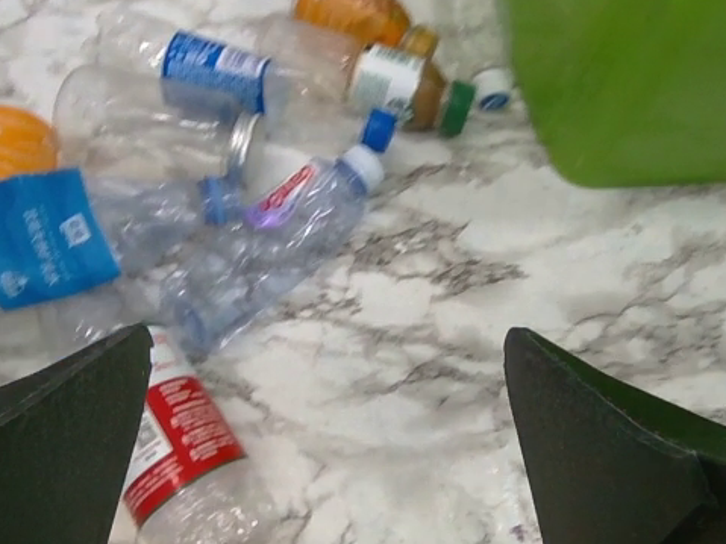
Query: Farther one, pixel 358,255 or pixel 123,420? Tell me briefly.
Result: Between pixel 358,255 and pixel 123,420, the greater distance from the camera belongs to pixel 358,255.
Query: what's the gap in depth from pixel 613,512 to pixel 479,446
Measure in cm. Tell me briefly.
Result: Relative to pixel 613,512, pixel 479,446 is further back by 27.5 cm.
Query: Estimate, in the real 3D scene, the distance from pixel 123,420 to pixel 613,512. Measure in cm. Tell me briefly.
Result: Pixel 613,512 lies at a distance from pixel 123,420 of about 10.0 cm.
